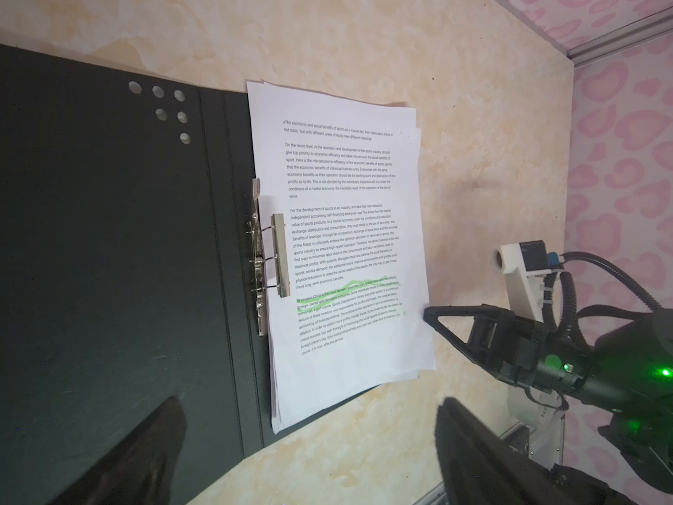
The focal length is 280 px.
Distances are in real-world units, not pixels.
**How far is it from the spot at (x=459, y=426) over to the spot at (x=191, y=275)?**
roughly 20.7 centimeters

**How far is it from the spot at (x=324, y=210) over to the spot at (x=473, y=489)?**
roughly 24.3 centimeters

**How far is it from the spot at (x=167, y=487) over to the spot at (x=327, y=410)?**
roughly 25.7 centimeters

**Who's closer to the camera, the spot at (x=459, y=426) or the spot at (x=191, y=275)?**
the spot at (x=459, y=426)

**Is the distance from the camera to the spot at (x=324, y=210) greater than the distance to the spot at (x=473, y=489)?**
yes

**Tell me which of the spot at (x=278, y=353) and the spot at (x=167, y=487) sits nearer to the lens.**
the spot at (x=167, y=487)

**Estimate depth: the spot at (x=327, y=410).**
roughly 31.3 centimeters

